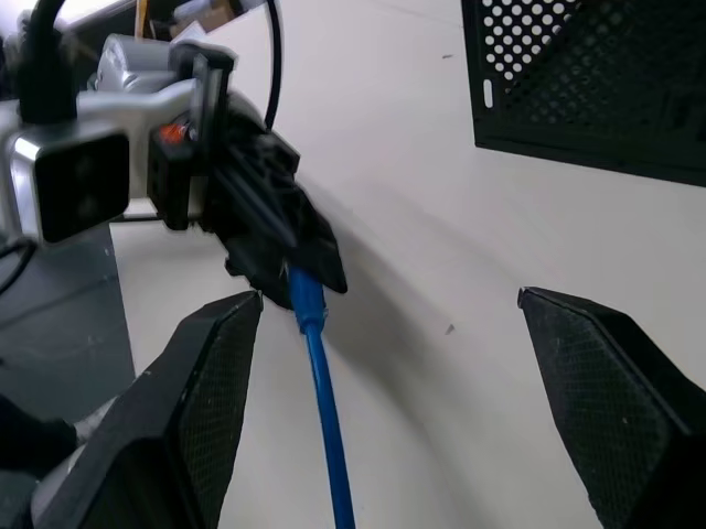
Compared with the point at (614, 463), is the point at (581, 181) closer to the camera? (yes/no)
no
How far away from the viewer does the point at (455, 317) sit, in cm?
Looks like 22.2 cm.
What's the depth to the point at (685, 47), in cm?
About 19.6 cm.
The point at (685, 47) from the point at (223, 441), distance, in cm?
The distance is about 25.0 cm.
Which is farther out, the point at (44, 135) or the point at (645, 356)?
The point at (44, 135) is further.
